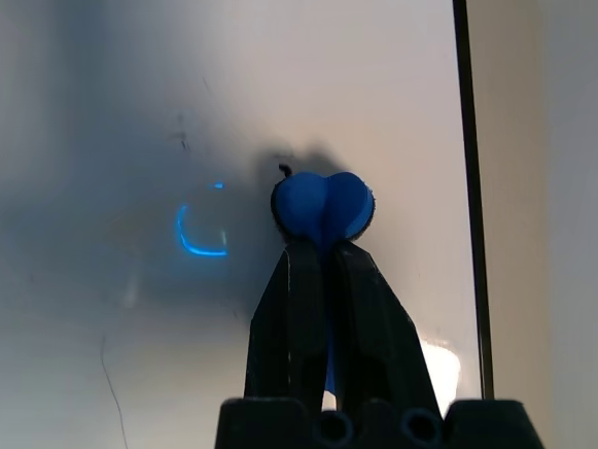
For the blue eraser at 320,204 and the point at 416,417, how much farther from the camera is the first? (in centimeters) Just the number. 6.0
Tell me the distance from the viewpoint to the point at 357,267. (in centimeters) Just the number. 10.3
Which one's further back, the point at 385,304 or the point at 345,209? point at 345,209
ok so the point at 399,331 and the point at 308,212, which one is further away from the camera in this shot point at 308,212
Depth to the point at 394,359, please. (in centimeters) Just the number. 8.0
